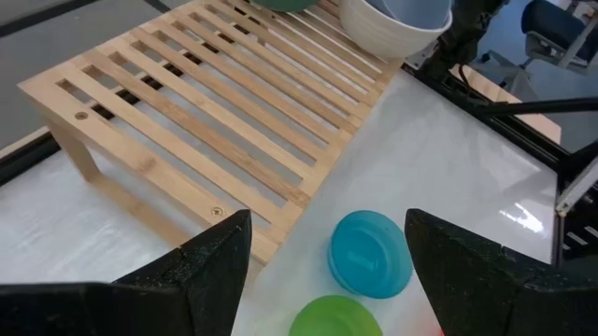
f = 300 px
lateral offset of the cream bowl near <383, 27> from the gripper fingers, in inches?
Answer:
3.4 right
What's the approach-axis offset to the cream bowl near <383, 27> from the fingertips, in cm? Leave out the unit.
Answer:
29.6
